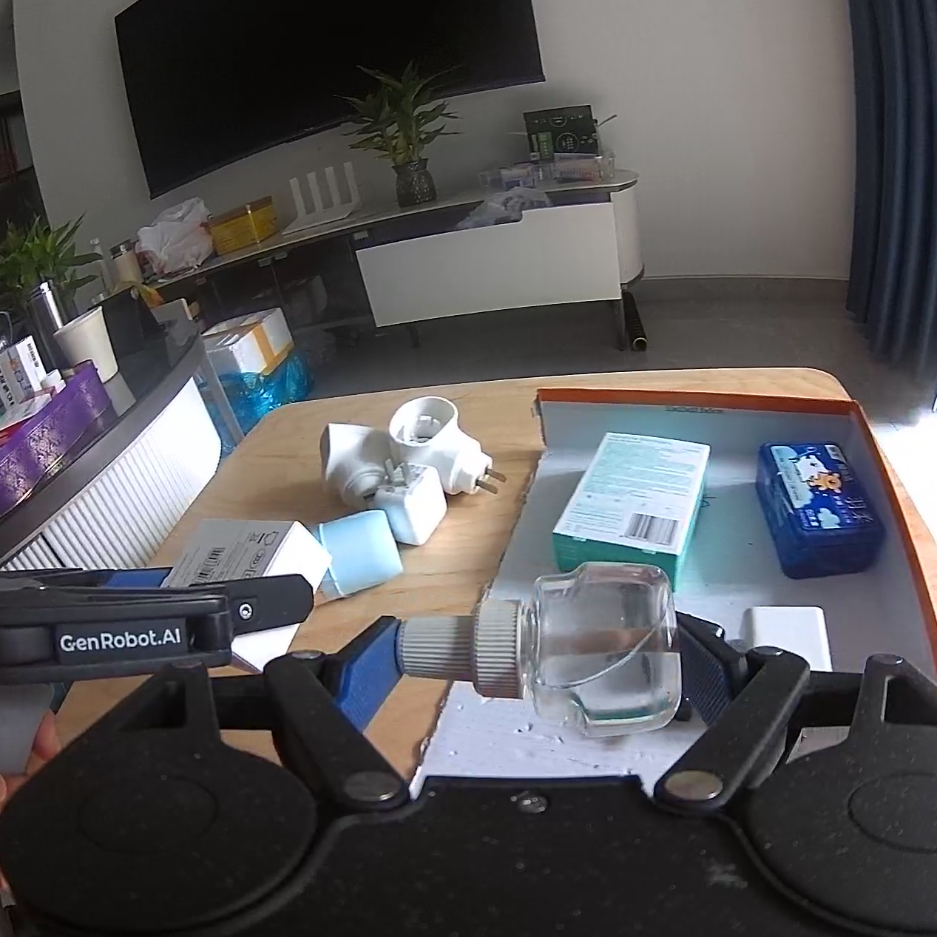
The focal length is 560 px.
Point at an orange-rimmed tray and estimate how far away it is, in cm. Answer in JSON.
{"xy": [850, 607], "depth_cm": 24.7}
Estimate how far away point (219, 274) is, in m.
1.275
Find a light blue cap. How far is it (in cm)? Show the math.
Location: (363, 552)
Edges: (345, 516), (366, 589)
Span in the image = sqrt((366 - 345)**2 + (589 - 516)**2) = 76 px
Physical span ~ 4.2 cm
Distance = focal length * physical span / span in the image = 560 * 4.2 / 76 = 30.9 cm
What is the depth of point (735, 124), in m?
1.160
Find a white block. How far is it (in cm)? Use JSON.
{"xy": [785, 630], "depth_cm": 21.8}
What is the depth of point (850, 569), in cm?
26.0
